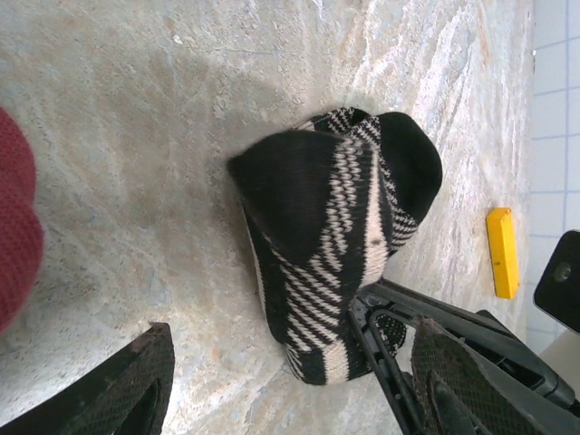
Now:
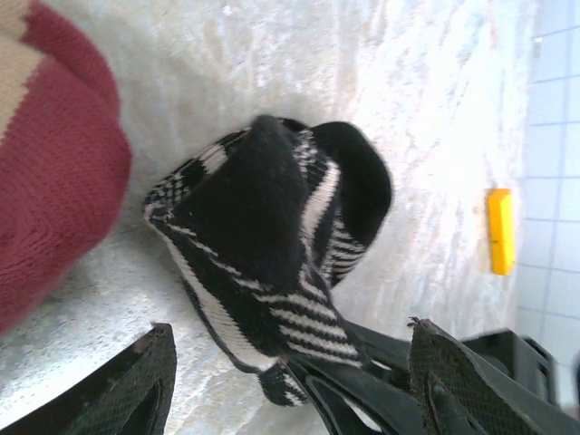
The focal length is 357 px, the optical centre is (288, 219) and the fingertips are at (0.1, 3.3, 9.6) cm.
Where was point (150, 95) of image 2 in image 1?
[86, 137]
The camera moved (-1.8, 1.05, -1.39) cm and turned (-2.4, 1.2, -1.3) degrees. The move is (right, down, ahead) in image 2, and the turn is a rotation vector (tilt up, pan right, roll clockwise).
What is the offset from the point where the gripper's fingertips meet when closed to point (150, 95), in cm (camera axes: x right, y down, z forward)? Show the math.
Same point in image 1: (86, 137)
Lens distortion: small
Corrected for the turn = (86, 137) rotated by (2.4, -1.2, 1.3) degrees = (76, 115)
Disparity in x = 76 - 150 = -74 px
Pixels from centre = 76 - 288 = -212 px
Depth = (focal length * move right - pixels from centre * move ahead) / disparity = (357 * (-1.8) - (-212) * (-1.39)) / (-74) = (-642.6 - 294.68) / (-74) = -937.28 / (-74) = 12.7 cm
Right of the camera = (x - centre x) * depth / focal length = (150 - 288) * 12.7 / 357 = -4.9 cm
Down from the camera = (y - centre y) * depth / focal length = (95 - 219) * 12.7 / 357 = -4.4 cm
Offset = (right, down, depth) - fingertips = (-4.9, -4.4, 12.7) - (0.1, 3.3, 9.6) = (-5.0, -7.7, 3.1) cm
Between the fingers? no
